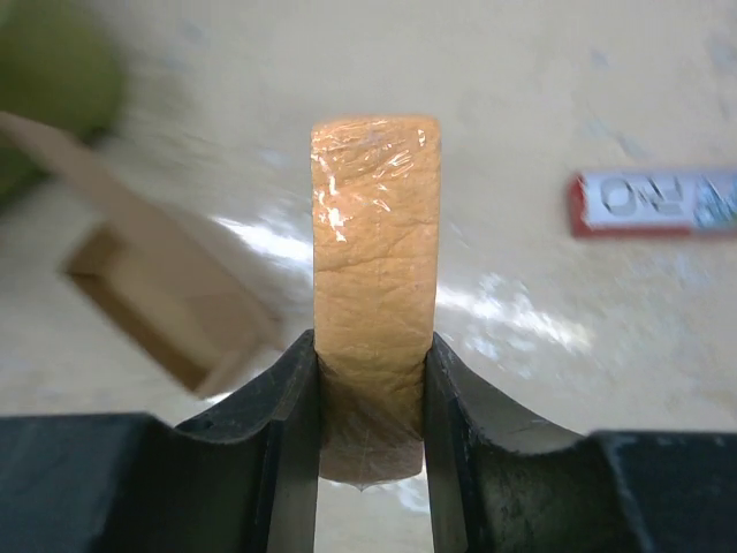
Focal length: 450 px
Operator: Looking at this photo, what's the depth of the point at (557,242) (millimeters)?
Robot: 404
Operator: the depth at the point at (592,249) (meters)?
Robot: 0.401
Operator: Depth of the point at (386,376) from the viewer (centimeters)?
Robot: 12.4
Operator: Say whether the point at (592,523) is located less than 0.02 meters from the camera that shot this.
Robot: no
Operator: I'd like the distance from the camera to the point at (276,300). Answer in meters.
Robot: 0.418
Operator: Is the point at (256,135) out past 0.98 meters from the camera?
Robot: no
